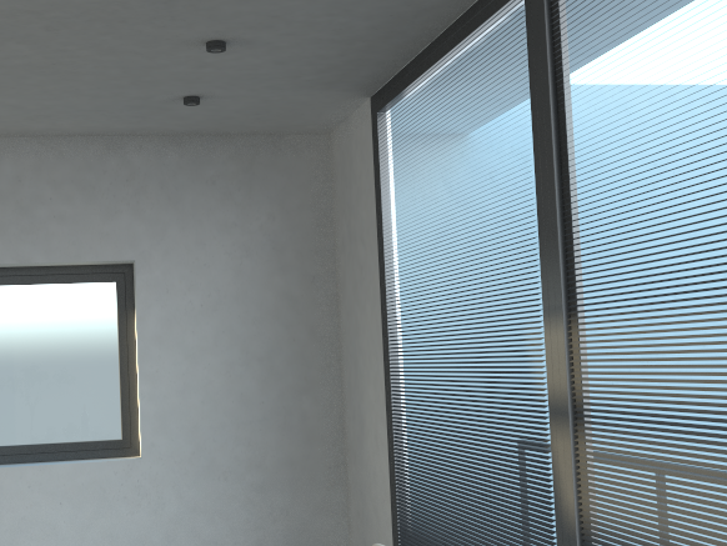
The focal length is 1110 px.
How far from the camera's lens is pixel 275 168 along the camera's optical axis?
250 inches

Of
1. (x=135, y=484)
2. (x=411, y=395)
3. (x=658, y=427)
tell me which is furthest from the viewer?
(x=135, y=484)

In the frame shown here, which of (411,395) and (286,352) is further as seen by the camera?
(286,352)

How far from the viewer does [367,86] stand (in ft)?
17.6

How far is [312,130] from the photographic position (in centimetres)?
630

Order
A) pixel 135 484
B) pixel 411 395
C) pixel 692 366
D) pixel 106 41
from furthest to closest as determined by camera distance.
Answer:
pixel 135 484, pixel 411 395, pixel 106 41, pixel 692 366

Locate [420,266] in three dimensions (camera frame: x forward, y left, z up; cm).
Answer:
(492, -25, 3)

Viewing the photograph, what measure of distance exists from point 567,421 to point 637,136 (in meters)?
0.93

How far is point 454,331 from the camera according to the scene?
453 cm

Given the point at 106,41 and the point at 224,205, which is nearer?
the point at 106,41

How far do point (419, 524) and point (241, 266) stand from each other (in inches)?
76.8

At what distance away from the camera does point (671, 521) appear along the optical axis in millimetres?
2939

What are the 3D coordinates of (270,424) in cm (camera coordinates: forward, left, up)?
(621, 53, -85)

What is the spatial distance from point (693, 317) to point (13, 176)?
165 inches

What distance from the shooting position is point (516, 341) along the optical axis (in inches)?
154

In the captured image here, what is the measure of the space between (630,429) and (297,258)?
3.39m

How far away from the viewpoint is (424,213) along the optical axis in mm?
4853

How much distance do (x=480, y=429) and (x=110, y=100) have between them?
2432mm

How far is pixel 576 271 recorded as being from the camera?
3478mm

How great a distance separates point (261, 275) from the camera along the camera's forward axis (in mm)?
6270

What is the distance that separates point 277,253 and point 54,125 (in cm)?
143

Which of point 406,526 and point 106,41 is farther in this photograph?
point 406,526

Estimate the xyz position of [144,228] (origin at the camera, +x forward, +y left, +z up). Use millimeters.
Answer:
(6120, 1225, 252)
